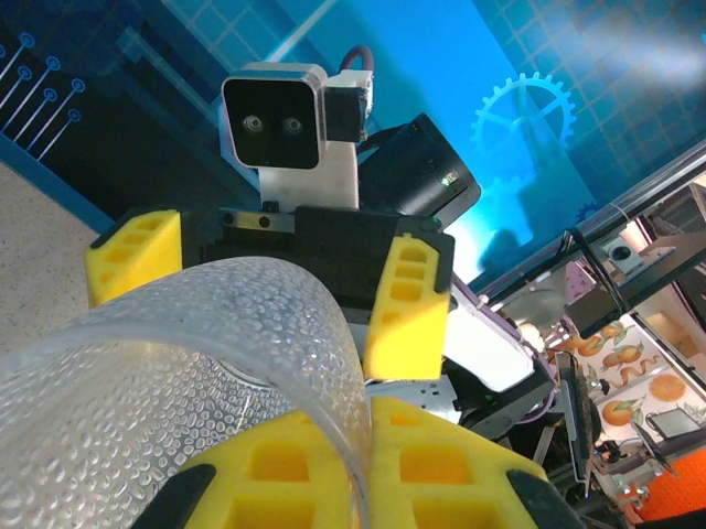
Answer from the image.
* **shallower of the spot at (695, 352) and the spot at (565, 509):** spot at (565, 509)
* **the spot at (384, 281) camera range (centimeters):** 15.8
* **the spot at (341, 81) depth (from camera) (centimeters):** 19.7
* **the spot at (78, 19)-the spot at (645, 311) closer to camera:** spot at (78, 19)
